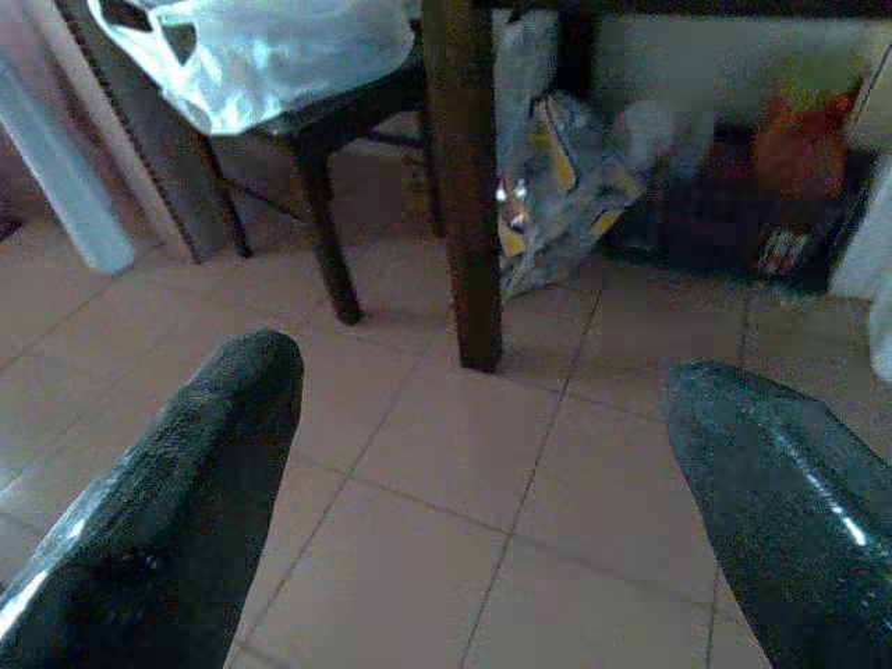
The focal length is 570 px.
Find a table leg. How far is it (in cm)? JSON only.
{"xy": [456, 24], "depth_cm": 61.8}
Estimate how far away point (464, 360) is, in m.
1.035
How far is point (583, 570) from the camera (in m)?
0.795
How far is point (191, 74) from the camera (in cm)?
84.9
